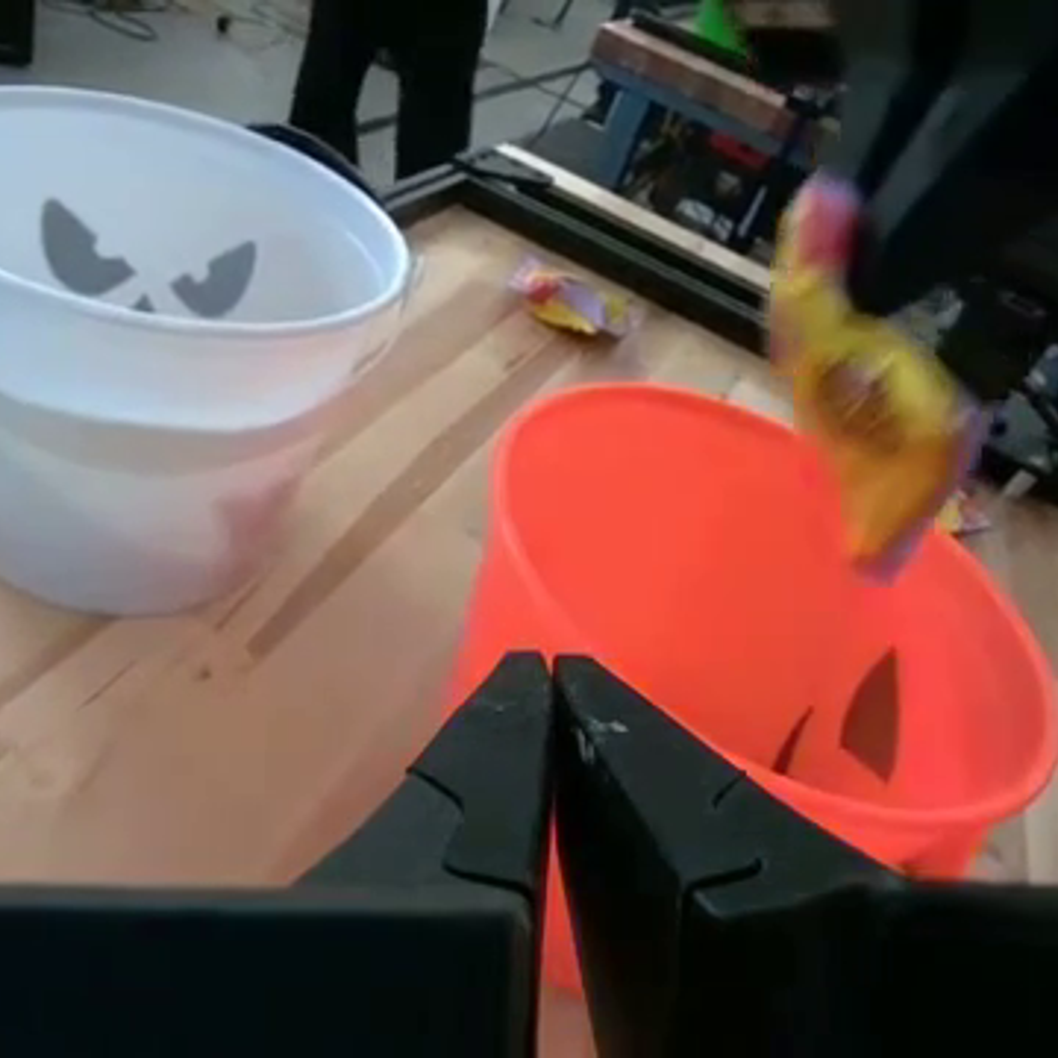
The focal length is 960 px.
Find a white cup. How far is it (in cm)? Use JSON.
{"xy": [127, 442], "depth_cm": 24.1}
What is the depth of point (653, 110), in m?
1.631
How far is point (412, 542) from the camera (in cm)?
37.5
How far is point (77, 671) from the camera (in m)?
0.280
